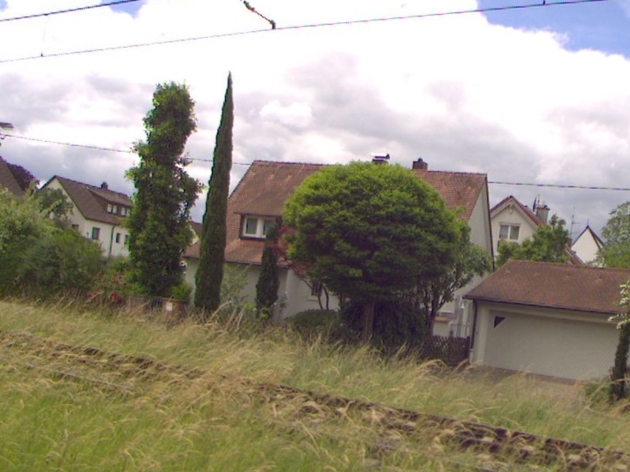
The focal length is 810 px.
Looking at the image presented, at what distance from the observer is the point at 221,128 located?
1184 inches

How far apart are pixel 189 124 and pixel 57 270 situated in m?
7.82

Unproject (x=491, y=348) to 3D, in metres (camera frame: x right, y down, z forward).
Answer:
(6.66, 4.06, 30.13)

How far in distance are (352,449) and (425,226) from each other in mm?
19684

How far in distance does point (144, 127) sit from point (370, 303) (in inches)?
492

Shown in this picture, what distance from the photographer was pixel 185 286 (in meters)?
38.7

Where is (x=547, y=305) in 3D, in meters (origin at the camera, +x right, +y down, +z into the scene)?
(8.29, 2.33, 28.28)

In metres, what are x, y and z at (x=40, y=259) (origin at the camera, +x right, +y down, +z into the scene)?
(-10.96, 1.01, 34.21)

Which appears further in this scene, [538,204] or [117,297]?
[538,204]

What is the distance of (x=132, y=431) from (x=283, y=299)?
1244 inches

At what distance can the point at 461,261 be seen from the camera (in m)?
27.3

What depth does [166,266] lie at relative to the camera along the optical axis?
32.1m

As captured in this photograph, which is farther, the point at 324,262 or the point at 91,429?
the point at 324,262

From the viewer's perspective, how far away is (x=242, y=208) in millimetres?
40690

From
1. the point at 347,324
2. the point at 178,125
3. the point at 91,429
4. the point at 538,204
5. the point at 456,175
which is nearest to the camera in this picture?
the point at 91,429

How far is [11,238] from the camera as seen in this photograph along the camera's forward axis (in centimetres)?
3622

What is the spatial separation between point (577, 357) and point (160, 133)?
1743cm

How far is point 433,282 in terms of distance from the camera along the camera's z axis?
2935 cm

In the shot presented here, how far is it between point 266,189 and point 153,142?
11490mm

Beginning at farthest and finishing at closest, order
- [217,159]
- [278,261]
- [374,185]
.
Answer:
[278,261] → [217,159] → [374,185]

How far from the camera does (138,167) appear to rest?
32.1 metres

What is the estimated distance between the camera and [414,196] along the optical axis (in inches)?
954

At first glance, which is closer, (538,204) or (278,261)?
(278,261)
